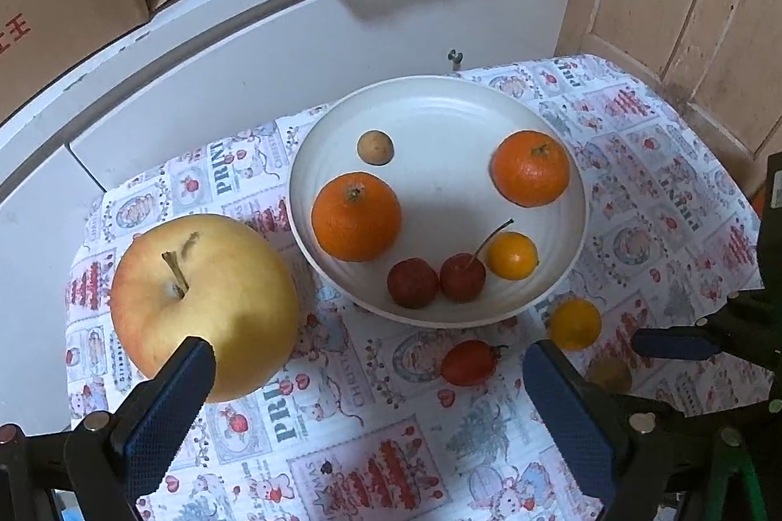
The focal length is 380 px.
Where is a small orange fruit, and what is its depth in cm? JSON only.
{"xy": [355, 218], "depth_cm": 19.9}
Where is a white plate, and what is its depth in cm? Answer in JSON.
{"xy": [448, 126], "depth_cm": 27.4}
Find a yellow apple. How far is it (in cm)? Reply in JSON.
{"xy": [205, 276], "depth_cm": 14.3}
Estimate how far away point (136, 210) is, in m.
0.259
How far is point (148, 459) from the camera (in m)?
0.064
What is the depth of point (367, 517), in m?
0.152
